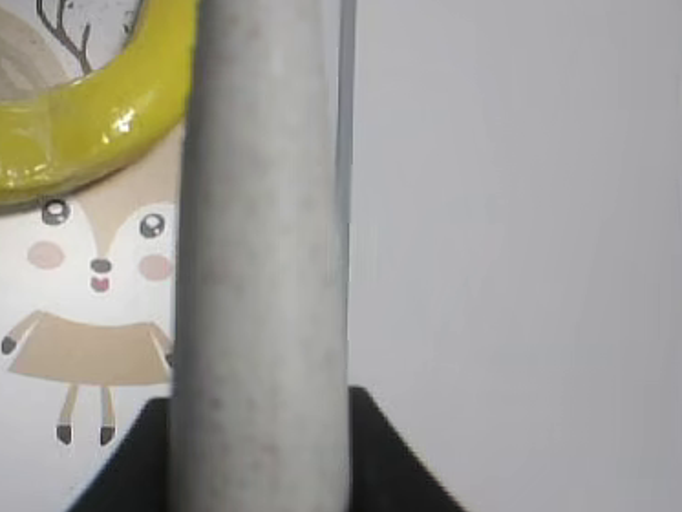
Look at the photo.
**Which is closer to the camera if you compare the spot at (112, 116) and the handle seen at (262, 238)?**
The handle seen at (262, 238).

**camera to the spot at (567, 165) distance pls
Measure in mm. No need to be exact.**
448 millimeters.

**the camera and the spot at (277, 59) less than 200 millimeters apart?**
Yes.

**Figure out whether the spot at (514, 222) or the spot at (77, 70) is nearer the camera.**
The spot at (77, 70).

